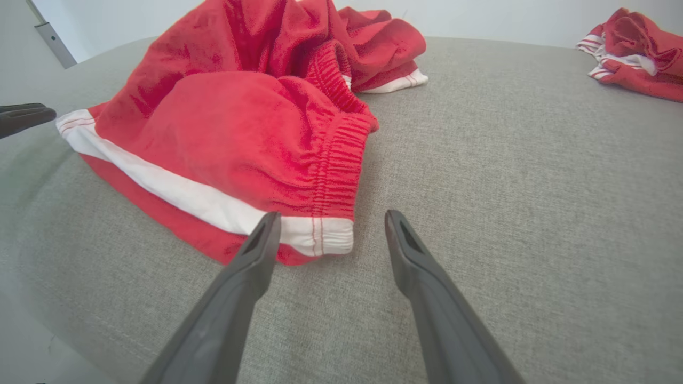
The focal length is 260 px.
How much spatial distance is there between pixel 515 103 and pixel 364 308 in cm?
20.5

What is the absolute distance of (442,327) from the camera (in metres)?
0.063

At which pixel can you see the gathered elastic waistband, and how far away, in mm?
[336, 160], 110 mm

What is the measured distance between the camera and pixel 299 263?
133mm

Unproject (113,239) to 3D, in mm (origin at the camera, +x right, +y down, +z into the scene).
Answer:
(-146, 18, 160)

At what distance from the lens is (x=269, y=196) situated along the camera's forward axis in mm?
114

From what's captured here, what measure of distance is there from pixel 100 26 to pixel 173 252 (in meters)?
1.109

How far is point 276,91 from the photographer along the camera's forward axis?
13.5cm

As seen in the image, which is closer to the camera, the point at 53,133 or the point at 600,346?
the point at 600,346

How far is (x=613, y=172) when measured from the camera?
0.519ft

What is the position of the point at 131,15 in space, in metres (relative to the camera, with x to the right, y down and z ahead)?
(-0.615, -0.569, 0.716)

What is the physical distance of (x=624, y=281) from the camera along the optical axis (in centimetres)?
11.9

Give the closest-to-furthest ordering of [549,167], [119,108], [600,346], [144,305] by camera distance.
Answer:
1. [600,346]
2. [144,305]
3. [549,167]
4. [119,108]

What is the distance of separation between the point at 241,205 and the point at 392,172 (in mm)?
94

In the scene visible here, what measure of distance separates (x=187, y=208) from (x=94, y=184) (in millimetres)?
104

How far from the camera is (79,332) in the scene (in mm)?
136

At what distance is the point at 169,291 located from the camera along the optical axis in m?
0.140

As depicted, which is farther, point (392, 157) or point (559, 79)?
point (559, 79)
